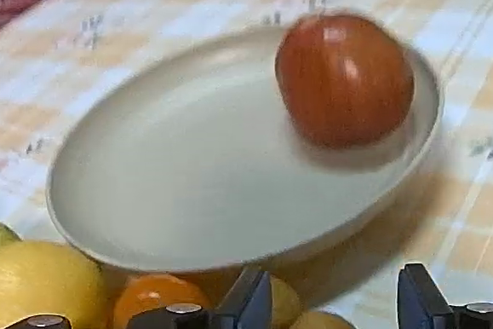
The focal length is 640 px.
<question>Which half of the photo would you search to find the apple, left or right?</question>
<answer>Right</answer>
<question>Does dragging the apple rightward take it away from the middle of the image?</question>
<answer>Yes</answer>
